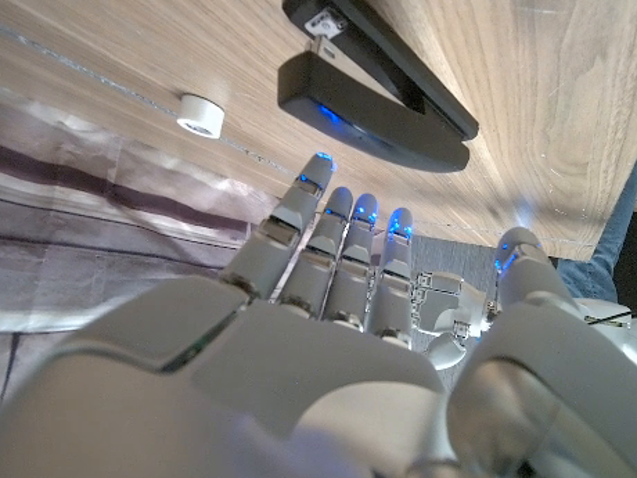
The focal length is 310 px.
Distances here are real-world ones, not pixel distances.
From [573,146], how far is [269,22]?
23.1 centimetres

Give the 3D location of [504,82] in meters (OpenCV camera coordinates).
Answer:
(0.113, -0.088, 0.174)

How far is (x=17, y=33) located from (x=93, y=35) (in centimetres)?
9.5

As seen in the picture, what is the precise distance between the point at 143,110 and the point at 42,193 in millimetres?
234

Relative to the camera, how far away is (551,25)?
5.09 inches

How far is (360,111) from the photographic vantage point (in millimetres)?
163

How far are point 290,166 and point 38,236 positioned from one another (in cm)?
37.7

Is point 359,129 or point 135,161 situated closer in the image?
point 359,129

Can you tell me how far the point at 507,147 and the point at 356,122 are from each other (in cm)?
16.5

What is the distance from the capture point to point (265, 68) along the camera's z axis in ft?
0.813

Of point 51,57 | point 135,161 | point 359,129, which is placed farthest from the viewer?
point 135,161

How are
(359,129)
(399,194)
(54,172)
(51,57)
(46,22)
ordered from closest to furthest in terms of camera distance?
(359,129) → (46,22) → (51,57) → (399,194) → (54,172)

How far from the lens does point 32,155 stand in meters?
0.546

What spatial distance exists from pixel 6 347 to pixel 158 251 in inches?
9.21

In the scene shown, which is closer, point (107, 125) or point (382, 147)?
point (382, 147)

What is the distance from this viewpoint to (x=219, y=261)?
80.0cm

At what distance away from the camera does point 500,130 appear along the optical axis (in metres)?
0.225

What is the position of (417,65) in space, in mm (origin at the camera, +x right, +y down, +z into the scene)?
(59, -94, 177)

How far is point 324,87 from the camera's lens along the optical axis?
15.1cm

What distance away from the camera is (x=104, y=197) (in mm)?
608

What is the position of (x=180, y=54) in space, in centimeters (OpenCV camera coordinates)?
(-10.3, -13.2, 26.8)

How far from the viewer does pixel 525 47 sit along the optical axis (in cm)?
14.6

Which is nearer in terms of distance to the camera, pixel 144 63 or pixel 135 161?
pixel 144 63
